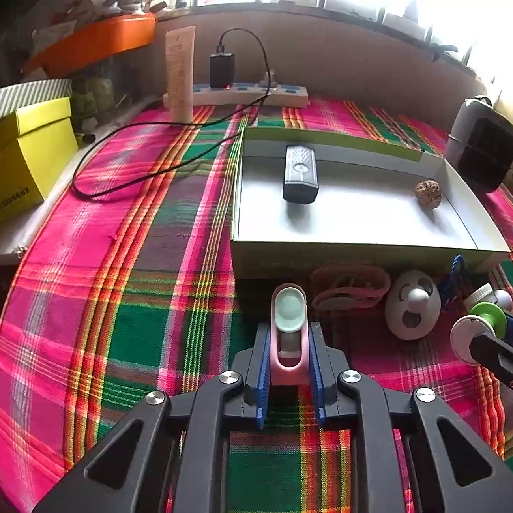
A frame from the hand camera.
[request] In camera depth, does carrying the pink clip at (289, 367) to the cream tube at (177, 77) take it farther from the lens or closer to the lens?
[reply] farther
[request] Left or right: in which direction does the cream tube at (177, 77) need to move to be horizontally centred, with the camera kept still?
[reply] right
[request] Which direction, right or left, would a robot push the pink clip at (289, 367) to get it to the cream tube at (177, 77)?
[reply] left
